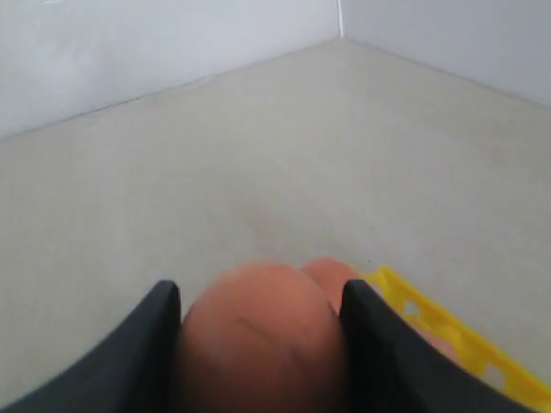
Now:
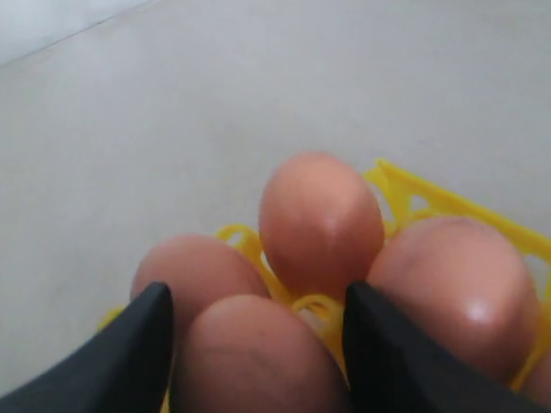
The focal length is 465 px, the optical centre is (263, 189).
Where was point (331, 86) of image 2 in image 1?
[347, 188]
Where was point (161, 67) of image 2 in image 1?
[195, 148]
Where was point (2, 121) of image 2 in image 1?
[45, 178]
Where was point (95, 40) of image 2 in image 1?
[134, 113]
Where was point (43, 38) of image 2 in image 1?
[85, 104]
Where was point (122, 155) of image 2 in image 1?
[158, 226]
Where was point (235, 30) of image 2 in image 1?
[263, 123]
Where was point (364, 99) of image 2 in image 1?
[375, 205]
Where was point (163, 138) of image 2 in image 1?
[195, 215]
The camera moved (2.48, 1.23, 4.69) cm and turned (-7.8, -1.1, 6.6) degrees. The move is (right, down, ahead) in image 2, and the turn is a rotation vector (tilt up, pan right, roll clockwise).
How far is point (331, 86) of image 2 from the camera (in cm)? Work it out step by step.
Same point in image 1: (347, 188)
Lens distortion: small
Without the rotation = (347, 188) rotated by (7.8, 1.1, -6.6) degrees = (353, 114)
Shift in y = 114 - 86 = 28 px
Pixels from centre = 114 - 189 = -75 px
Depth = (focal length * move down - pixels from centre * move ahead) / shift = (465 * 1.23 - (-75) * 4.69) / 28 = (571.95 - (-351.75)) / 28 = 923.7 / 28 = 33.0 cm
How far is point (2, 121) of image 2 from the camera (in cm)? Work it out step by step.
Same point in image 1: (45, 178)
Lens distortion: small
Without the rotation = (45, 178) rotated by (7.8, 1.1, -6.6) degrees = (50, 139)
Shift in x = 50 - 2 = 48 px
Pixels from centre = 50 - 263 = -213 px
Depth = (focal length * move right - pixels from centre * move ahead) / shift = (465 * 2.48 - (-213) * 4.69) / 48 = (1153.2 - (-998.97)) / 48 = 2152.17 / 48 = 44.8 cm
